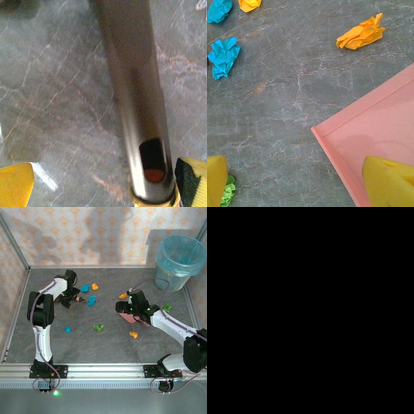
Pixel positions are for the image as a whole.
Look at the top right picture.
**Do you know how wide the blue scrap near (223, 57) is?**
4.5 centimeters.

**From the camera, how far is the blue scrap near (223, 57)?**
26.9 centimeters.

